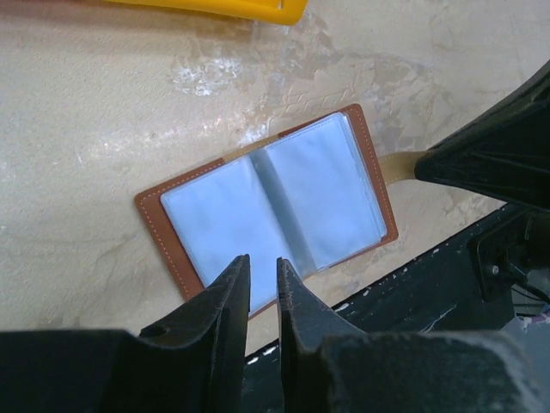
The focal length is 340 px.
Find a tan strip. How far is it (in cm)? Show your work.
Position in the image: (396, 165)
Endpoints: (402, 152), (408, 179)
Size in pixels = √((408 − 402)² + (179 − 152)²) = 28 px
True size ≈ 2.4 cm
Depth = focal length × true size ÷ size in pixels = 340 × 2.4 ÷ 28 = 29.1 cm
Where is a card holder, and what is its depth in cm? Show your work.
Position in the image: (268, 187)
Endpoints: (244, 148), (302, 276)
Size in pixels = √((302 − 244)² + (276 − 148)²) = 141 px
True size ≈ 9.6 cm
Depth = focal length × true size ÷ size in pixels = 340 × 9.6 ÷ 141 = 23.1 cm
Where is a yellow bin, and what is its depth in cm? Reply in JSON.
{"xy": [279, 13], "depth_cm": 19.0}
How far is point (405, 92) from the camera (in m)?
0.285
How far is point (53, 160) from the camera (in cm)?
17.0
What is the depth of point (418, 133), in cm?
29.5
